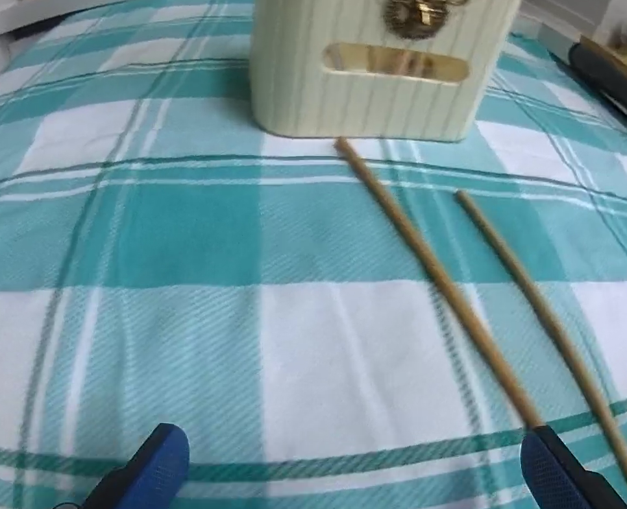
how far between the holder at (381, 40) and the cloth at (200, 339) ~183 mm
How big is the depth gap between the holder at (381, 40) and the cloth at (200, 339)? ~57 mm
Which is the more distant of the spot at (31, 310) and the spot at (248, 202)? the spot at (248, 202)
